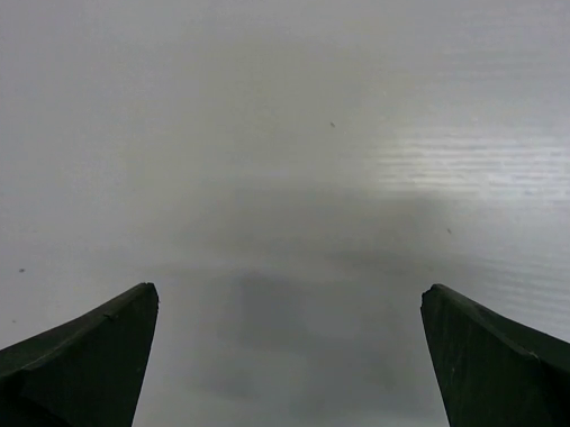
Along the camera's viewing axis, pixel (200, 48) is 24.1 cm out.
Pixel (358, 221) sits 21.9 cm from the camera.
When pixel (252, 69) and pixel (541, 274) are compared by distance to the camera, the closer is pixel (541, 274).
Measured from the camera, pixel (196, 271) is 24.3 cm away.
The distance between the camera and pixel (278, 284) comes out to 23.1 cm.
